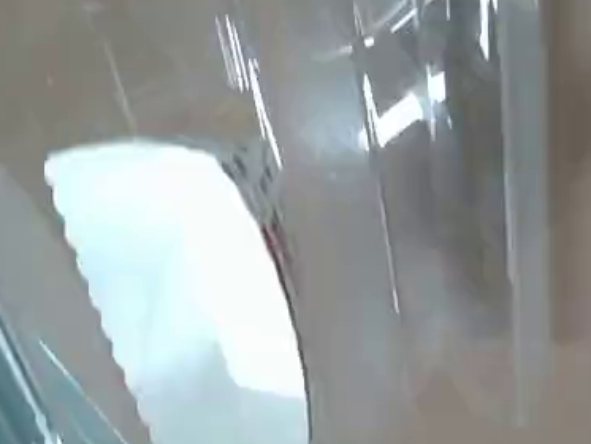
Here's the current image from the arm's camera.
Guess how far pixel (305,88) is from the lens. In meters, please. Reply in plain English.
0.389 metres from the camera.
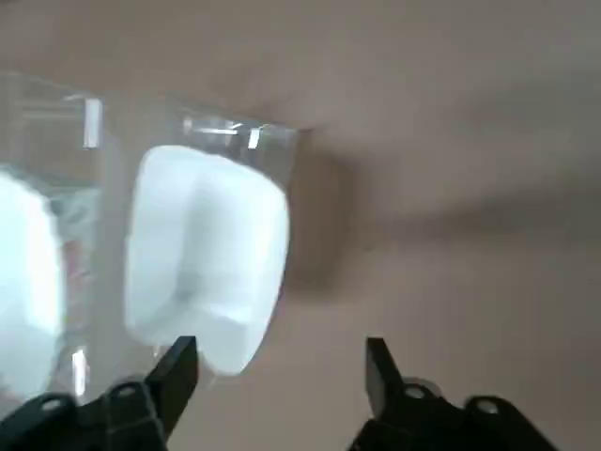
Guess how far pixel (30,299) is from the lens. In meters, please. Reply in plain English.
0.260 metres from the camera.
